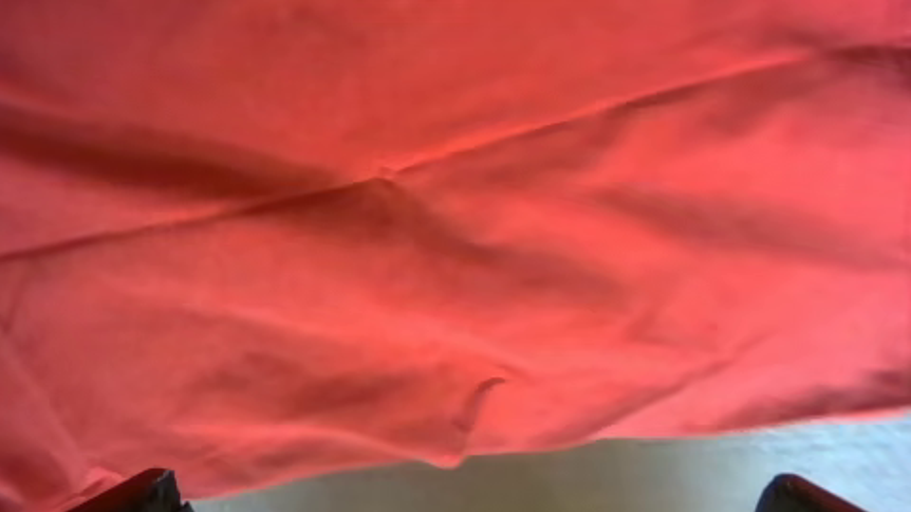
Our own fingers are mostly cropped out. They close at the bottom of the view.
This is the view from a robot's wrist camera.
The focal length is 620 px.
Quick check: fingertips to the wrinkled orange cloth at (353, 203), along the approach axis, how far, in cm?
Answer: 13.2 centimeters
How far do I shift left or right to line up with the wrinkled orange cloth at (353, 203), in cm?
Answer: 4.0 centimeters to the left
